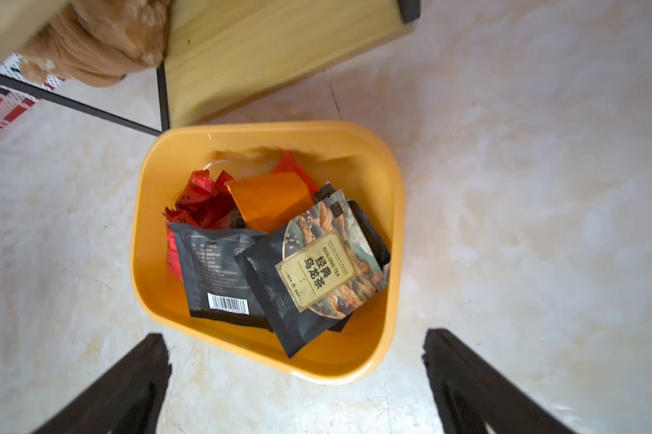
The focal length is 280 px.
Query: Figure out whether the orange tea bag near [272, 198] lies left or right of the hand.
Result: I'm going with left.
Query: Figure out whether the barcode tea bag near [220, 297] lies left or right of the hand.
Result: I'm going with left.
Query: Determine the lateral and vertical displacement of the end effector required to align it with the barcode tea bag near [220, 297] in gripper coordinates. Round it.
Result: Move the gripper 6 centimeters left and 8 centimeters down.
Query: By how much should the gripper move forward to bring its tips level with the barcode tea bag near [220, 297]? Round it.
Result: Around 11 centimeters forward.
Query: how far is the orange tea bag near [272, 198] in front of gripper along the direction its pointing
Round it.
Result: That'd be 13 centimeters.
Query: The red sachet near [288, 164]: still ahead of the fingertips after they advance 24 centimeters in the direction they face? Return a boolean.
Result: false
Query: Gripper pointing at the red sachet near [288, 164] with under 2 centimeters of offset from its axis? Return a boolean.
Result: true
